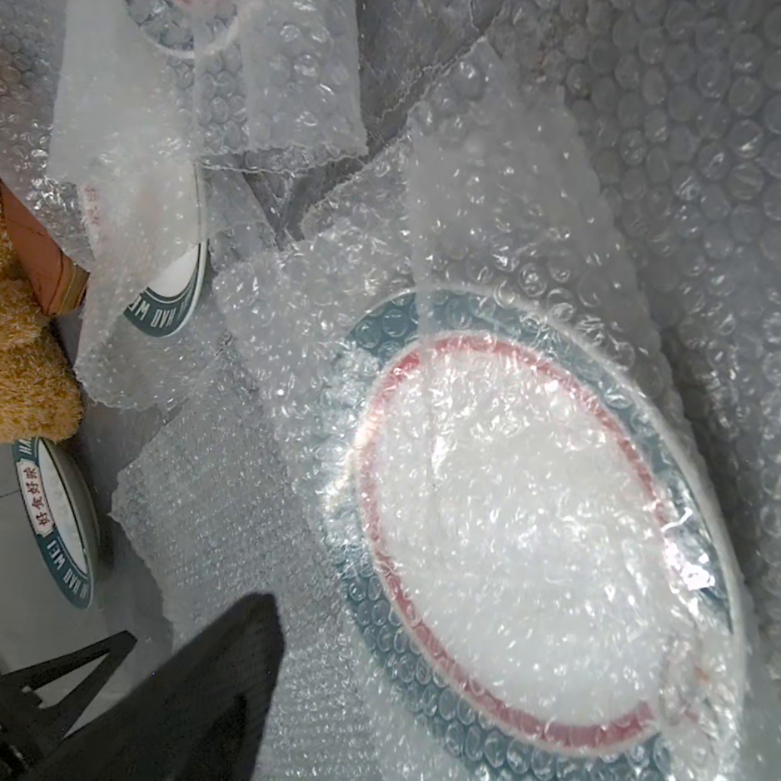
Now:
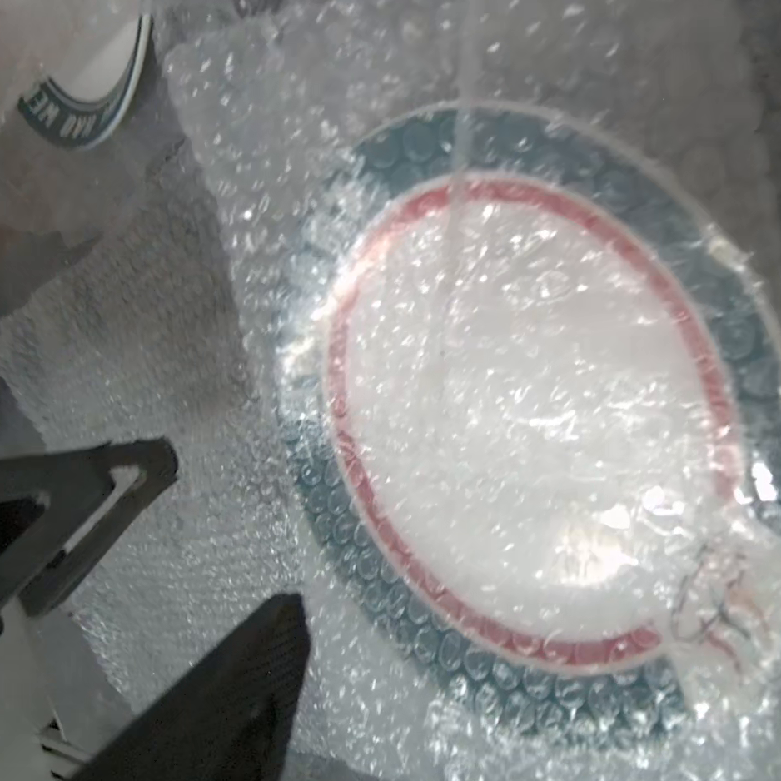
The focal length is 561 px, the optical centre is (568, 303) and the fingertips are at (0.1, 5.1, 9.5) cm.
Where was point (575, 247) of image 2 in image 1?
[518, 390]
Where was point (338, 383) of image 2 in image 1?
[369, 512]
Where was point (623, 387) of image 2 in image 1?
[566, 503]
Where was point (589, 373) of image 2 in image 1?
[541, 493]
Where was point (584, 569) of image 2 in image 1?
[569, 659]
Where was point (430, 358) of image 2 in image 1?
[429, 488]
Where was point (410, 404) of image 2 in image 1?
[422, 526]
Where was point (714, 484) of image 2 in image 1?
[651, 577]
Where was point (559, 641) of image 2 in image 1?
[557, 726]
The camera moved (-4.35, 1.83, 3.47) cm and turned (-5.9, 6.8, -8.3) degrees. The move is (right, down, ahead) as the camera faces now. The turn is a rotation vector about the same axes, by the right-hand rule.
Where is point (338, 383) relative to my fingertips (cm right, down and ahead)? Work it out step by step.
Same point in image 1: (369, 512)
Lens distortion: small
With the camera's turn undone = (369, 512) rotated by (5.9, -6.8, 8.3) degrees = (273, 422)
Parallax in x = 273 − 338 = -65 px
Pixels from centre = 273 − 568 = -295 px
Depth = (focal length × move right − pixels from centre × move ahead) ÷ parallax = (561 × (-4.35) − (-295) × 3.47) ÷ (-65) = (-2440.35 − (-1023.65)) ÷ (-65) = -1416.7 ÷ (-65) = 21.8 cm
Right of the camera ≈ -8.9 cm
Down from the camera ≈ 2.9 cm
From the fingertips = (right, down, depth) − fingertips = (-8.9, 2.9, 21.8) − (0.1, 5.1, 9.5) = (-9.0, -2.2, 12.3) cm
Between the fingers? no
